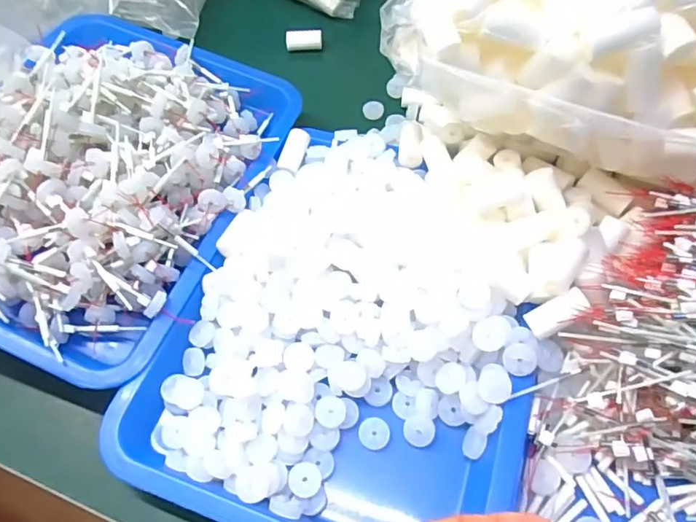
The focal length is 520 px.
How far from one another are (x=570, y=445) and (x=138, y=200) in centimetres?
34.1

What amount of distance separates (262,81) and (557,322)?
1.127ft

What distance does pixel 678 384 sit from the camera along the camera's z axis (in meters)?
0.311

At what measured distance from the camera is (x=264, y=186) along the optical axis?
441 mm

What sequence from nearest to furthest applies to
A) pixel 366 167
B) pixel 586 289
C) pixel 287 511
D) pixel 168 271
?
pixel 287 511 < pixel 586 289 < pixel 168 271 < pixel 366 167

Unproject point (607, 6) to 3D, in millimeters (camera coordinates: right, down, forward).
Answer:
(160, -157, 326)

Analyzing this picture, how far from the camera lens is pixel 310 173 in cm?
44.9

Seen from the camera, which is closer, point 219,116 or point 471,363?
point 471,363

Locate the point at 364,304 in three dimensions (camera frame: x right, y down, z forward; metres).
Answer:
(0.012, 0.032, 0.387)

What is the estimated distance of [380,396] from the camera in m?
0.369

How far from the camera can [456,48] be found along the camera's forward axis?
347 millimetres

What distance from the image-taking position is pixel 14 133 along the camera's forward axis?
37.3cm

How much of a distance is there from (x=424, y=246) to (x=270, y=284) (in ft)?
0.392

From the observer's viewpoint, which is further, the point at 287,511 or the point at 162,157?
the point at 162,157

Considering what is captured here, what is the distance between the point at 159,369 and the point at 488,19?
1.060 ft

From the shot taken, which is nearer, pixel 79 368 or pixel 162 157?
pixel 79 368

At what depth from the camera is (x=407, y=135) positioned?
0.455 metres

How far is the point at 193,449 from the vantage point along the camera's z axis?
0.340m

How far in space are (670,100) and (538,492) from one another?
265 mm

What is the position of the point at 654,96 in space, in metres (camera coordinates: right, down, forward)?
(0.194, -0.104, 0.336)

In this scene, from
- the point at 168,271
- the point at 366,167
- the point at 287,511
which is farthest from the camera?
the point at 366,167

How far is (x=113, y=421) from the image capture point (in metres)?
0.339

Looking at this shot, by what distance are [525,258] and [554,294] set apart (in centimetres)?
3.6
